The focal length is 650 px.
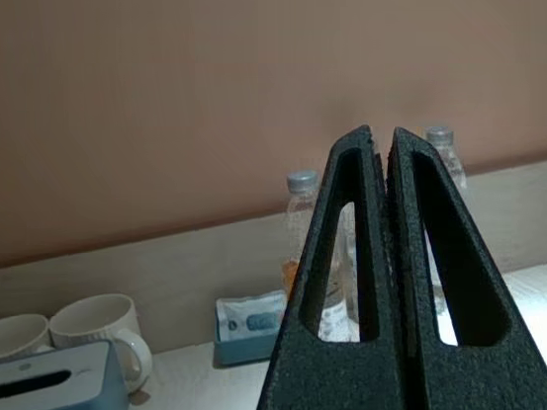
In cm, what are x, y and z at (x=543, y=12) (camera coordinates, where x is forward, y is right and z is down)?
(77.5, 34.1, -24.3)

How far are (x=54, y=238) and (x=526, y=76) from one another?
61.6 centimetres

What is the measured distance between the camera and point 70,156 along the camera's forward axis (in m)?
0.739

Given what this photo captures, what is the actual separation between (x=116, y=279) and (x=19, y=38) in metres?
0.291

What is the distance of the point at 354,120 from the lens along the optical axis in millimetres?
789

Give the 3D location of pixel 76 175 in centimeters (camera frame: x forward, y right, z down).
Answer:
(74.7, -22.2, -3.4)

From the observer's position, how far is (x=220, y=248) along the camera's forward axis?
0.791 meters

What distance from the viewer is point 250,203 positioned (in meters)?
0.797

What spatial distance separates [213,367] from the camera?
30.35 inches

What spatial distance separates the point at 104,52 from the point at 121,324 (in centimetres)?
29.6

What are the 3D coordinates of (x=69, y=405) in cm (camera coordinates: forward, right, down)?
(58.5, -17.7, 17.6)

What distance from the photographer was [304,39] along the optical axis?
739mm

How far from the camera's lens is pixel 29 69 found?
2.293ft

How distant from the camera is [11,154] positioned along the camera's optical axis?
72.6 cm

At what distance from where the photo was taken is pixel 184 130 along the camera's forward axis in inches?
29.61

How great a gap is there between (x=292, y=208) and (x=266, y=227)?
13.9cm

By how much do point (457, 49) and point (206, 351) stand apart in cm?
48.5

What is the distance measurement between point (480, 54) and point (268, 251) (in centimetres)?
36.2
